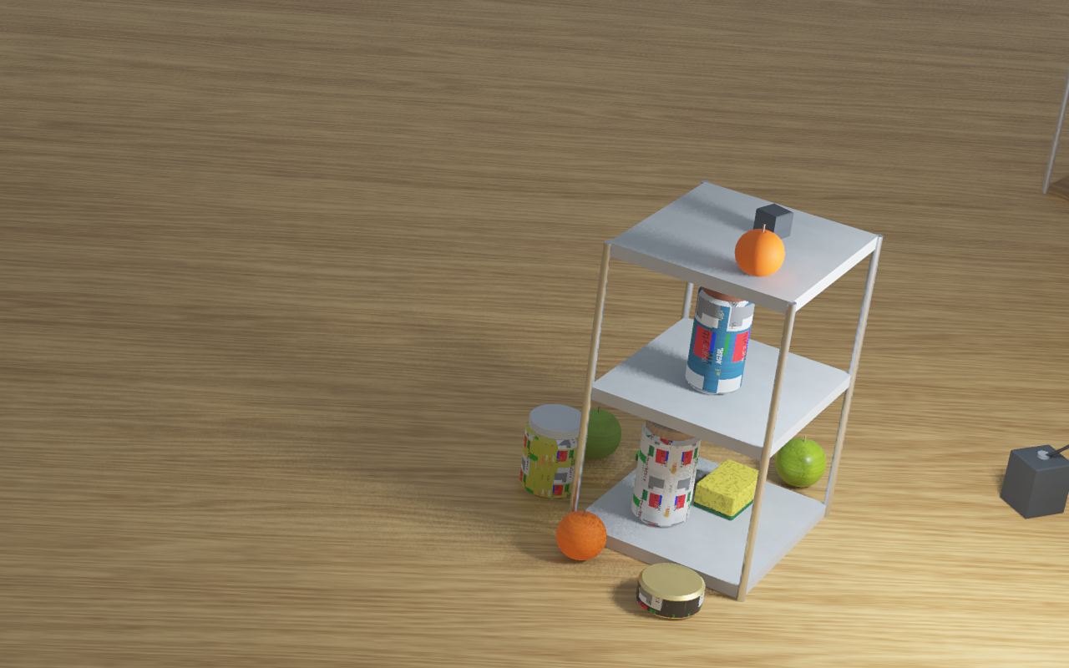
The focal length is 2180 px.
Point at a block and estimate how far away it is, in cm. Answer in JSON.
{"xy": [774, 220], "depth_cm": 276.0}
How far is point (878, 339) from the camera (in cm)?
354.6
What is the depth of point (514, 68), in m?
4.56
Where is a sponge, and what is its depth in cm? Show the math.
Position in the image: (727, 490)
Opposite edges: (702, 479), (752, 498)
Apparent size = √((752 − 702)² + (498 − 479)²) = 53 px
True size ≈ 7.4 cm
Distance = focal length × true size ÷ apparent size = 2180 × 7.4 ÷ 53 = 304.4 cm
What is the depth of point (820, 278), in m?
2.69
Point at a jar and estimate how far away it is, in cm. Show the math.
Position in the image: (718, 342)
Opposite edges: (691, 338), (747, 347)
Apparent size = √((747 − 691)² + (347 − 338)²) = 57 px
True size ≈ 7.2 cm
Distance = focal length × true size ÷ apparent size = 2180 × 7.2 ÷ 57 = 275.4 cm
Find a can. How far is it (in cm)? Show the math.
Position in the image: (670, 590)
Opposite edges: (637, 586), (703, 596)
Apparent size = √((703 − 637)² + (596 − 586)²) = 67 px
True size ≈ 8.3 cm
Distance = focal length × true size ÷ apparent size = 2180 × 8.3 ÷ 67 = 270.1 cm
